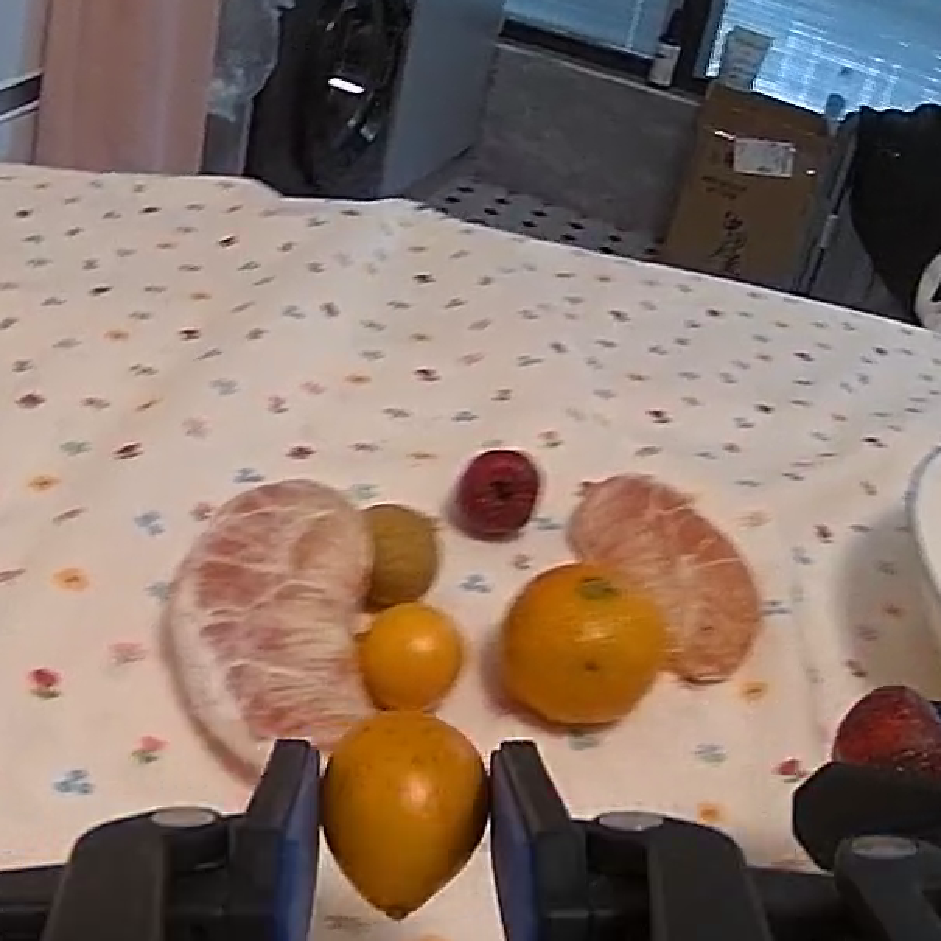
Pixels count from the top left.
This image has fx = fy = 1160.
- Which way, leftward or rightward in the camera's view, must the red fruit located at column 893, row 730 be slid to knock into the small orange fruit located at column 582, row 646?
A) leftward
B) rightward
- A)
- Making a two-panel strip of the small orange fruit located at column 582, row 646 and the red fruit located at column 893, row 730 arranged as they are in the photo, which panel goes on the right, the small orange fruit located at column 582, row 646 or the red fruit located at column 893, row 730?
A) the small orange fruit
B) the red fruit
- B)
